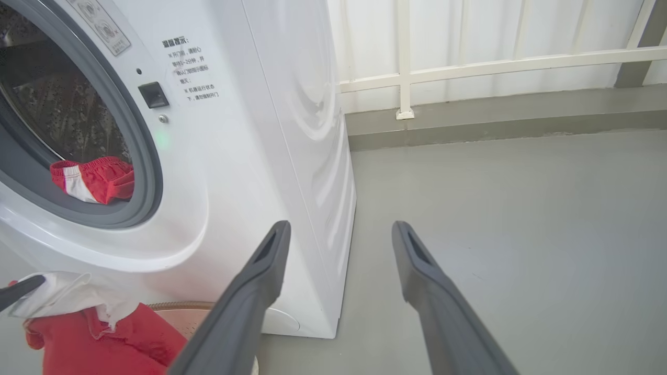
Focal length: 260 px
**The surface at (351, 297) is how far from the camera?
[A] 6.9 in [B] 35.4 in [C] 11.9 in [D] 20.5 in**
D

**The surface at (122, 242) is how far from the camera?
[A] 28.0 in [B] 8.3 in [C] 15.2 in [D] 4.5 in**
C

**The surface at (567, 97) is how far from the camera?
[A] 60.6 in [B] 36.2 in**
B

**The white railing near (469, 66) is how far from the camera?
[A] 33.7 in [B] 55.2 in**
A

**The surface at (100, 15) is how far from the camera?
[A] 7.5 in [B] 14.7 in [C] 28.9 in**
A

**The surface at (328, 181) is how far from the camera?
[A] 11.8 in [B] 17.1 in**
B

